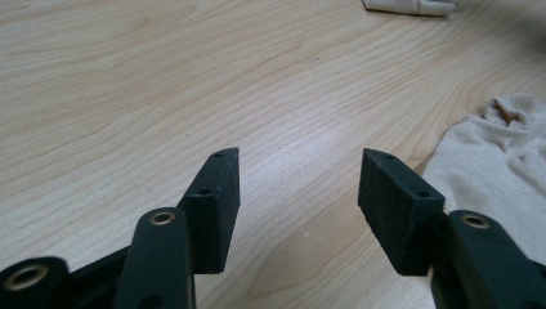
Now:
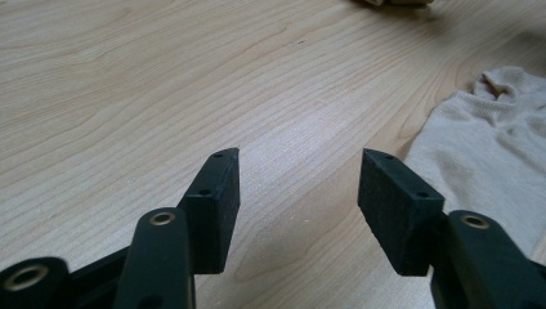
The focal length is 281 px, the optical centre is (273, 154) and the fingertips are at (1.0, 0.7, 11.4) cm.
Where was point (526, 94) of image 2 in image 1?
[536, 122]
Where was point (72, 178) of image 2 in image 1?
[89, 185]
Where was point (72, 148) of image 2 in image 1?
[90, 155]
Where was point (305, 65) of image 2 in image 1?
[321, 82]
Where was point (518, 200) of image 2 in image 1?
[530, 227]
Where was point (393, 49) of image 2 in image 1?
[406, 70]
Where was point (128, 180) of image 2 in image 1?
[144, 190]
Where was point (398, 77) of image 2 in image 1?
[411, 99]
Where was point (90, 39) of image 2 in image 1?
[110, 46]
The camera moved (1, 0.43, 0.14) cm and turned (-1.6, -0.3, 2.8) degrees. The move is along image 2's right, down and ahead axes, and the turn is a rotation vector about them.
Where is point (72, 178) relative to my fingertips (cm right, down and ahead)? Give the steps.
In image 1: (89, 185)
Lens distortion: small
Without the rotation = (89, 185) rotated by (1.6, 0.3, -2.8) degrees = (93, 186)
Parallax in x = 93 - 72 = 21 px
Pixels from centre = 93 - 273 = -180 px
Depth = (focal length · move right - pixels from centre · move ahead) / parallax = (281 · 1 - (-180) · 0.14) / 21 = (281 - (-25.2)) / 21 = 306.2 / 21 = 14.6 cm
Right of the camera ≈ -10.6 cm
Down from the camera ≈ 1.2 cm
From the fingertips = (right, down, depth) - fingertips = (-10.6, 1.2, 14.6) - (1.0, 0.7, 11.4) = (-11.6, 0.5, 3.2) cm
Between the fingers? no
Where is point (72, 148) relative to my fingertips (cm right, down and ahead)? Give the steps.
In image 1: (90, 155)
Lens distortion: small
Without the rotation = (90, 155) rotated by (1.6, 0.3, -2.8) degrees = (92, 156)
Parallax in x = 92 - 72 = 20 px
Pixels from centre = 92 - 273 = -181 px
Depth = (focal length · move right - pixels from centre · move ahead) / parallax = (281 · 1 - (-181) · 0.14) / 20 = (281 - (-25.34)) / 20 = 306.34 / 20 = 15.3 cm
Right of the camera ≈ -11.1 cm
Down from the camera ≈ -0.3 cm
From the fingertips = (right, down, depth) - fingertips = (-11.1, -0.3, 15.3) - (1.0, 0.7, 11.4) = (-12.1, -1.0, 3.9) cm
Between the fingers? no
